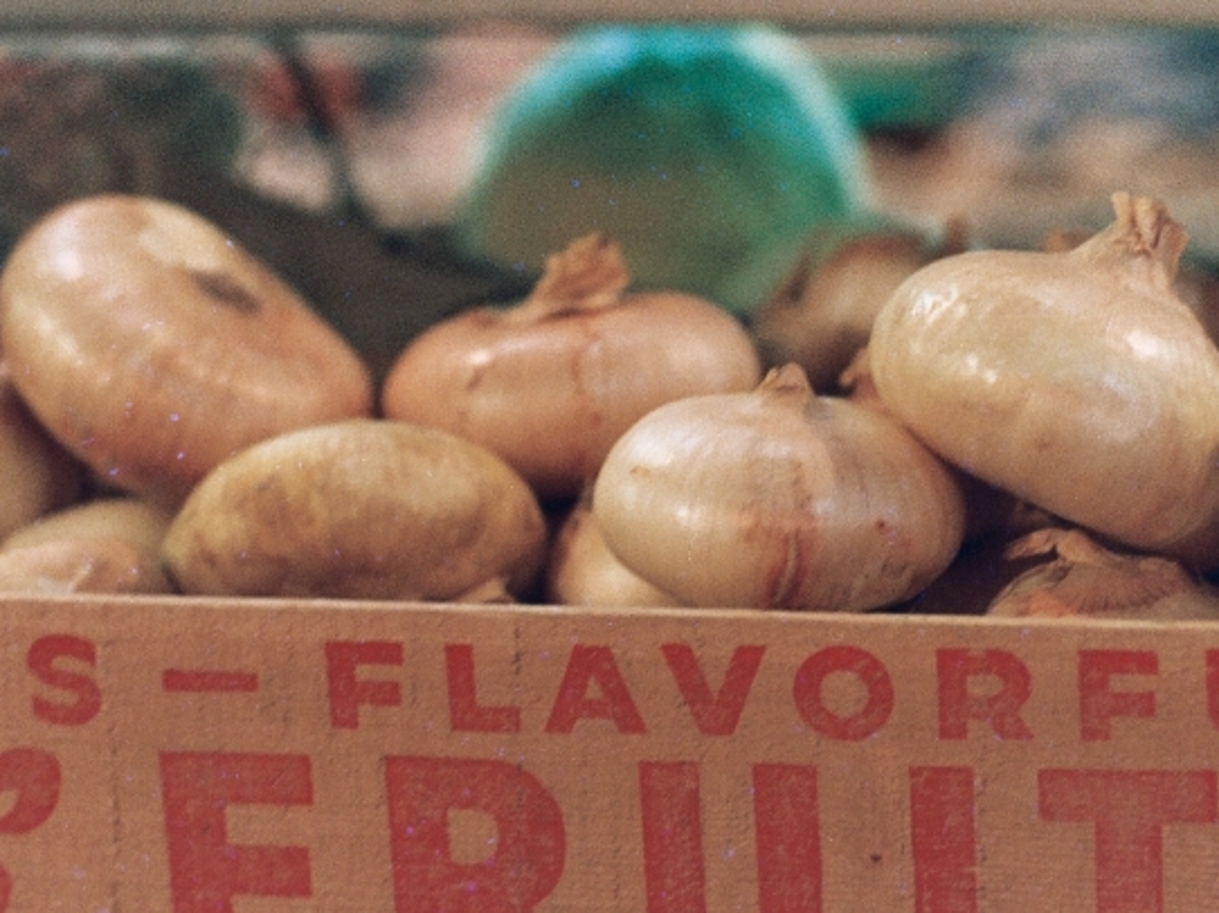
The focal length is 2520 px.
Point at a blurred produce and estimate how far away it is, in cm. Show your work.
Pixel: (666, 158)
Opposite edges: (477, 172), (860, 149)
Size in pixels = sqrt((860 - 477)**2 + (172 - 149)**2) = 384 px
True size ~ 13.1 cm
Distance = focal length * true size / size in pixels = 2520 * 13.1 / 384 = 86.0 cm
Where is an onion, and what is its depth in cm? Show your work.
Pixel: (358, 518)
Opposite edges: (165, 536), (543, 513)
Size in pixels = sqrt((543 - 165)**2 + (536 - 513)**2) = 379 px
True size ~ 9.3 cm
Distance = focal length * true size / size in pixels = 2520 * 9.3 / 379 = 61.8 cm
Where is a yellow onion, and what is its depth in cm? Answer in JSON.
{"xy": [1071, 383], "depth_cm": 57.1}
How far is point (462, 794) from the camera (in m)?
0.565
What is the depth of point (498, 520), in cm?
62.8
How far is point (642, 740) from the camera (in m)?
0.557
